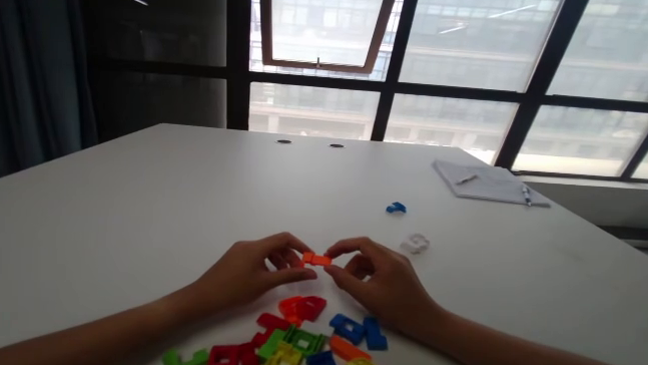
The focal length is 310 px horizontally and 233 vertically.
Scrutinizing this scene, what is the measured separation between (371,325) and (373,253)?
102 millimetres

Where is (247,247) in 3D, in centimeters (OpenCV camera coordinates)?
(-8.5, 9.3, 35.5)

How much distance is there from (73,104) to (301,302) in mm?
1872

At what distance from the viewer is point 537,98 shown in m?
1.624

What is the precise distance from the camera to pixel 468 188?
79.7 cm

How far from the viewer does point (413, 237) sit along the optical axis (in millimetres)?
535

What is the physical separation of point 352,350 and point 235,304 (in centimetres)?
12.8

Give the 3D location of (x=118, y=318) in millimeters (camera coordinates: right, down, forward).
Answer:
(-186, 161, 297)

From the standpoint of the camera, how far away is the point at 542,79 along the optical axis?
63.32 inches

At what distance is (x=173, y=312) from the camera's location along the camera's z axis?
12.38 inches

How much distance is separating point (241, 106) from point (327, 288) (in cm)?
147.9

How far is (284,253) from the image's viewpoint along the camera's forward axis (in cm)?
40.1

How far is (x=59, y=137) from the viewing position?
5.101 ft

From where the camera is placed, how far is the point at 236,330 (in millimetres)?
329

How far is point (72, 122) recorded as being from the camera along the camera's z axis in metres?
1.592

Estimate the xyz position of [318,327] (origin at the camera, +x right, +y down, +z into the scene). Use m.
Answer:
(-0.006, 0.194, 0.344)
